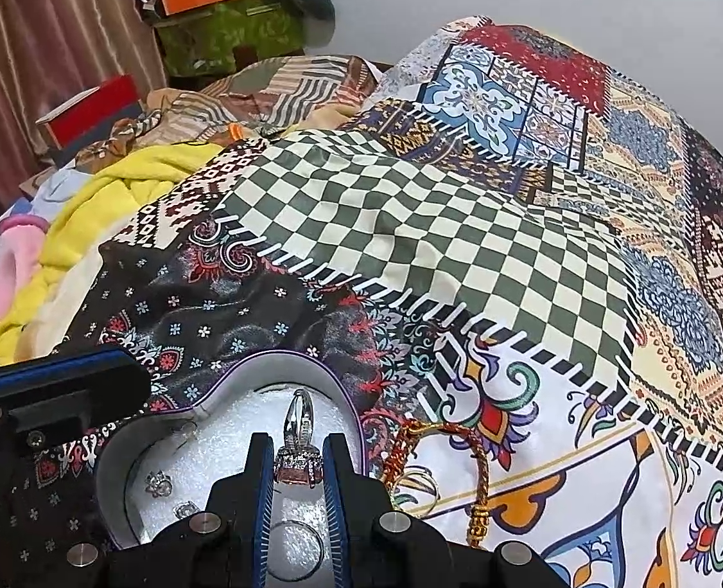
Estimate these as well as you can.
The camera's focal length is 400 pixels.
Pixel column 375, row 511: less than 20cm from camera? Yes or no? Yes.
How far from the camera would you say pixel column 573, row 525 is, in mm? Approximately 122mm.
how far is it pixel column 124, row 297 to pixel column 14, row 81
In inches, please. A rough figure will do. Approximately 62in.
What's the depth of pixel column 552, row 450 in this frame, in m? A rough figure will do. Approximately 0.14m.
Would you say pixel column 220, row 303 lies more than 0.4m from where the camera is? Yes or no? No.
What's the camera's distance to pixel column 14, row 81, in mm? Approximately 905mm.
